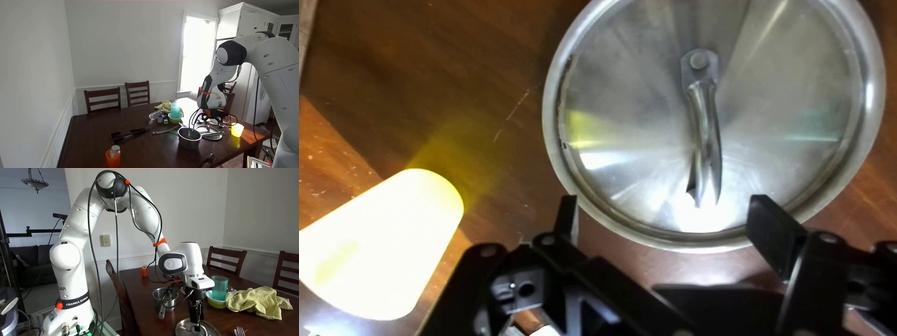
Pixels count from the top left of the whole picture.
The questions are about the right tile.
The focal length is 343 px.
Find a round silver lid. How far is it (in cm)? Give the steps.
Pixel: (742, 121)
Endpoints: (543, 126), (879, 126)
Size in the image = 879 - 543 = 336 px
True size ≈ 18.4 cm
Depth = focal length · true size / size in the image = 343 · 18.4 / 336 = 18.8 cm
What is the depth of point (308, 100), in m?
0.24
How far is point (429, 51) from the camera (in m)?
0.21
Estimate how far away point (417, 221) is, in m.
0.23
